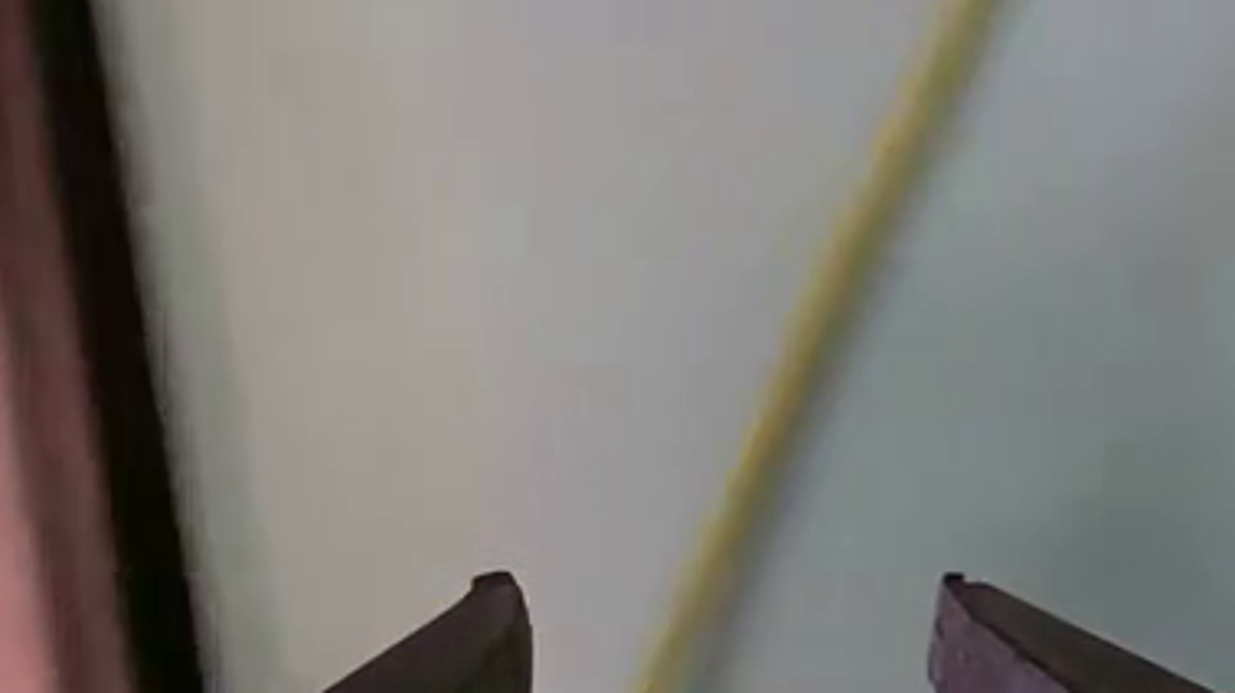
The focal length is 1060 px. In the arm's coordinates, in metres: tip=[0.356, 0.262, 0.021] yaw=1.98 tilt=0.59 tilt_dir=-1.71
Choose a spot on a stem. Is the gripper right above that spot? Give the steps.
Stem: pixel (805, 377)
Going straight down, the gripper lands at: (806, 592)
Gap right in the picture ≈ 0.000 m
Gap up in the picture ≈ 0.025 m
Picture right, in the arm's axes = (cos(yaw), sin(yaw)) = (cos(1.98), sin(1.98)) = (-0.398, 0.917)
Picture up, in the arm's axes = (-sin(yaw), cos(yaw)) = (-0.917, -0.398)
Move = gap right × picture right + gap up × picture up = 0.000 × (-0.398, 0.917) + 0.025 × (-0.917, -0.398) = (-0.023, -0.010) m
Goal = tip + move = (0.356, 0.262) + (-0.023, -0.010) = (0.333, 0.252) m
Length of the move = √((-0.023)² + (-0.010)²) = 0.025 m
Lined up (within 0.02 m)? 0.025 ≥ 0.02, so no
